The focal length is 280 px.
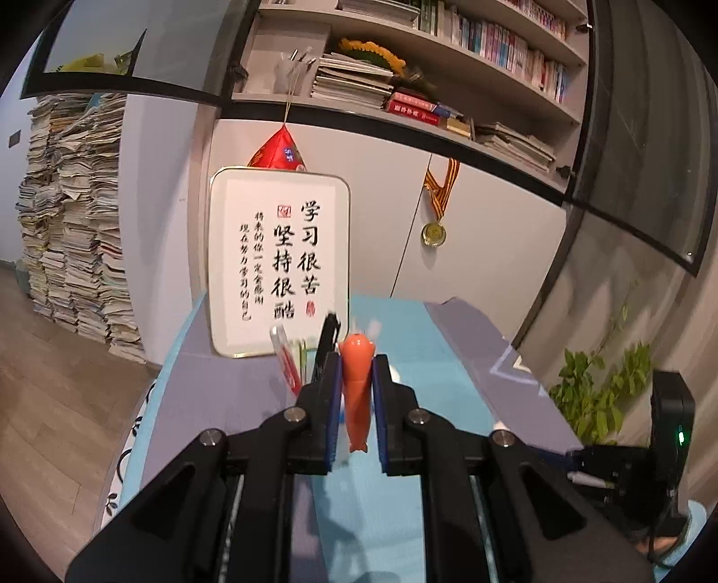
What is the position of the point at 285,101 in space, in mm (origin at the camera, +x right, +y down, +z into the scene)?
(-171, -434, 497)

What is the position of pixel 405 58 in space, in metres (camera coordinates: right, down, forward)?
(0.136, -0.710, 0.601)

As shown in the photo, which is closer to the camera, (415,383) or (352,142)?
(415,383)

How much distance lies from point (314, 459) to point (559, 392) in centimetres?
69.2

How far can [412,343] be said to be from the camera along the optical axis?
0.44m

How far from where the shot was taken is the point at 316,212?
1.166ft

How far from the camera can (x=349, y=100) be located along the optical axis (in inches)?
21.71

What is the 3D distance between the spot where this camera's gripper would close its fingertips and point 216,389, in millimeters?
231

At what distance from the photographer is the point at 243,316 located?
0.32m

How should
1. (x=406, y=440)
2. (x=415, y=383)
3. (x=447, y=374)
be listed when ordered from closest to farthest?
(x=406, y=440) → (x=415, y=383) → (x=447, y=374)

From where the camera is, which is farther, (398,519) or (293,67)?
(293,67)

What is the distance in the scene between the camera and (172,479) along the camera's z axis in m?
0.04

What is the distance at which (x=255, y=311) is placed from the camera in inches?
13.03

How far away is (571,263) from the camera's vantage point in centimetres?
76.1

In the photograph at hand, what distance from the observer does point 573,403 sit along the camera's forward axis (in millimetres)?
500

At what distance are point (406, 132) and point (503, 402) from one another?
1.975ft

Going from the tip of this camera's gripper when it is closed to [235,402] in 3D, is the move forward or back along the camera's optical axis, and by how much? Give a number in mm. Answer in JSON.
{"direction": "forward", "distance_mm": 136}

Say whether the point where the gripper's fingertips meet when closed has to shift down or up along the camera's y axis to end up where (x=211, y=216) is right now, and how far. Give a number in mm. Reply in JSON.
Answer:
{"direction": "up", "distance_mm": 128}

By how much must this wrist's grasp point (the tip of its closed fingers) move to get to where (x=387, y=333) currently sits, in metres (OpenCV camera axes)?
(0.046, 0.033, 0.323)

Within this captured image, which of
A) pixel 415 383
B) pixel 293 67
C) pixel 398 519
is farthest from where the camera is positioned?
pixel 293 67

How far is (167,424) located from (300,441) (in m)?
0.25

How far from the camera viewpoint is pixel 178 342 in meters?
0.31

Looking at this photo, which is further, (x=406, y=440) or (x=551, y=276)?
(x=551, y=276)

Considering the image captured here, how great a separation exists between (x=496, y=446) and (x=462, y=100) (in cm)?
102.7

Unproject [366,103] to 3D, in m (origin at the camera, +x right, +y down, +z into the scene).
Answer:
(0.016, -0.464, 0.559)

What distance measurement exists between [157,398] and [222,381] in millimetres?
86

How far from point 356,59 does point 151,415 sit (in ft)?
2.77
